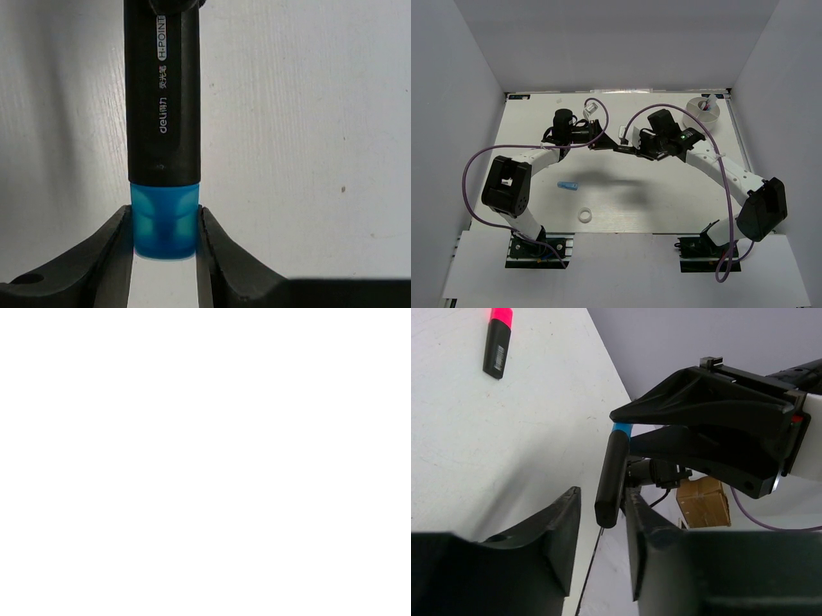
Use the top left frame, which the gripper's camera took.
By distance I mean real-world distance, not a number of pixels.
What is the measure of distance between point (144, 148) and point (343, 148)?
310 millimetres

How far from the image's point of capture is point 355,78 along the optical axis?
379mm

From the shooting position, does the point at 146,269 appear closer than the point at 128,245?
No

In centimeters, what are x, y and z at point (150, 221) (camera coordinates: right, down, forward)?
(-2.1, 2.5, 13.1)

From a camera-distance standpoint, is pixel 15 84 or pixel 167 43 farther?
pixel 15 84

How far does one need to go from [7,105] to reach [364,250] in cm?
39.8

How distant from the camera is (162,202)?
0.421 feet

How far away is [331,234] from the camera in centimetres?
39.3

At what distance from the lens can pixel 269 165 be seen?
355mm

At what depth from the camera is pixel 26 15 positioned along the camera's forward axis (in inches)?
10.36

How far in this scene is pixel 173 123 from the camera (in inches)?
4.78

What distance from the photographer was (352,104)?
38.2 centimetres

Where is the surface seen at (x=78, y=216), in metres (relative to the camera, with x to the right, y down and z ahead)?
(-0.109, 0.054, 0.292)

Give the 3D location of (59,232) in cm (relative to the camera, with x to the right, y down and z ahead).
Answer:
(-12.4, 6.6, 28.8)

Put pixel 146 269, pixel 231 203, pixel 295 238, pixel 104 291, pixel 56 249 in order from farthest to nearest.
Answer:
pixel 295 238 → pixel 231 203 → pixel 146 269 → pixel 56 249 → pixel 104 291

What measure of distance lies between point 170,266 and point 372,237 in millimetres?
242

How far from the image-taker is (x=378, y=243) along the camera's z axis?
421 mm

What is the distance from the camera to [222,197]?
0.339 metres

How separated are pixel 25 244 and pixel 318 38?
329 mm

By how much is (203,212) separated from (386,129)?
337 mm

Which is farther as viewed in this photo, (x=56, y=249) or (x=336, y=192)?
(x=336, y=192)

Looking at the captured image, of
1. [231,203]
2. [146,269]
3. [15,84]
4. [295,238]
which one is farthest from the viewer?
[295,238]

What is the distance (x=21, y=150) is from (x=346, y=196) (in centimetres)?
32.9
